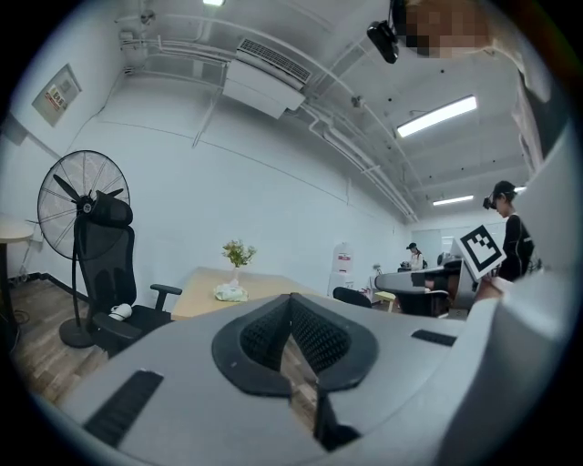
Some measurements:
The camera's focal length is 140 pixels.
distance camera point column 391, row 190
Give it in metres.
2.826 m
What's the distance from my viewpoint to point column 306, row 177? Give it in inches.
79.9 in
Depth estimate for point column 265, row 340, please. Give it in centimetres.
7.3 cm
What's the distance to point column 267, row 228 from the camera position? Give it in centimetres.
163.7 cm
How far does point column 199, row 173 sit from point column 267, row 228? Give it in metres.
1.005 m
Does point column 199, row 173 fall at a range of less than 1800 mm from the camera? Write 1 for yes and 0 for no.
1
